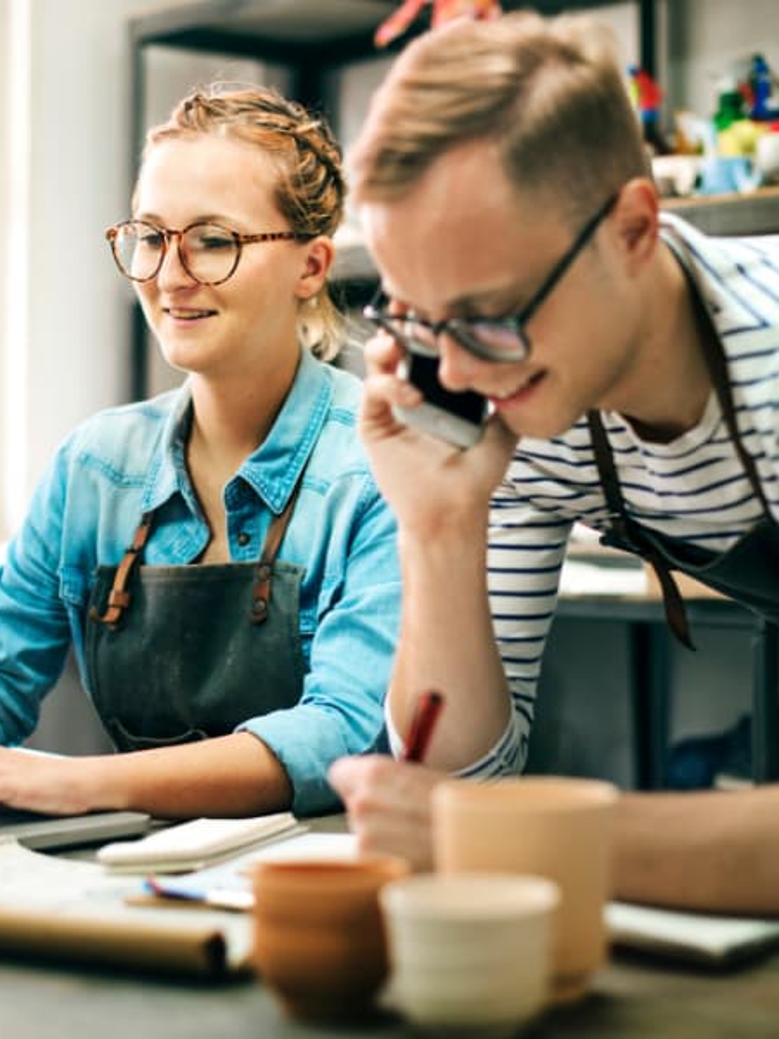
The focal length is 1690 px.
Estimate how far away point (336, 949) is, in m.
0.750
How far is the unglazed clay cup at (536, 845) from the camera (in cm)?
78.6
